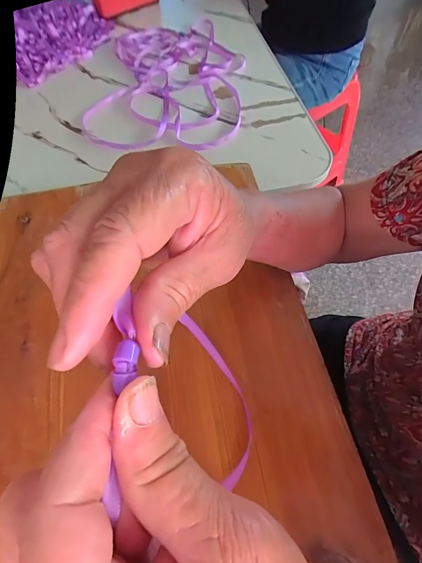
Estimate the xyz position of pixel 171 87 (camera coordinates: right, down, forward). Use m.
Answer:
(-0.072, -0.359, 0.572)

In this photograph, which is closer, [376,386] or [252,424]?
[252,424]

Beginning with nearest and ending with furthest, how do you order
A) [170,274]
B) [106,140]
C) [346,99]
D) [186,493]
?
[186,493] → [170,274] → [106,140] → [346,99]

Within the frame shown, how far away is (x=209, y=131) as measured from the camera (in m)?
0.520

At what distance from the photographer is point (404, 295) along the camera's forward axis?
108.0 centimetres

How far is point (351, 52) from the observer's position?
83.6cm

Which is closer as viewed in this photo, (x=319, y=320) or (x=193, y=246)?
(x=193, y=246)

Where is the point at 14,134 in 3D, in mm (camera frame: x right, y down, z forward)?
(-344, -258, 542)

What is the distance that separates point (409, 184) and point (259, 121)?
1.082ft

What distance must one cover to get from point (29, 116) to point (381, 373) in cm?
69.0

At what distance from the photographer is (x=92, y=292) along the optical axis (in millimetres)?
93

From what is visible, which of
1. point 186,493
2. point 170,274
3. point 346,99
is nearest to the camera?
point 186,493

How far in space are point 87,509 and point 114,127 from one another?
0.566 metres

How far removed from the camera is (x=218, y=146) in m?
0.489

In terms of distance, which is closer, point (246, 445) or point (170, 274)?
point (170, 274)

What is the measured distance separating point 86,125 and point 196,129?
0.188 metres

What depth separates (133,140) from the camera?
509mm

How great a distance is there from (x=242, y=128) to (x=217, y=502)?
51.9cm

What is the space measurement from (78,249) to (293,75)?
1.000 meters

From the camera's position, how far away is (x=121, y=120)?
0.535m

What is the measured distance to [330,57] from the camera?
831 mm

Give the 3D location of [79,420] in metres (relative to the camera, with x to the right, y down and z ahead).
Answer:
(-0.039, 0.041, 0.092)

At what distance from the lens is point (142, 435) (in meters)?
0.095
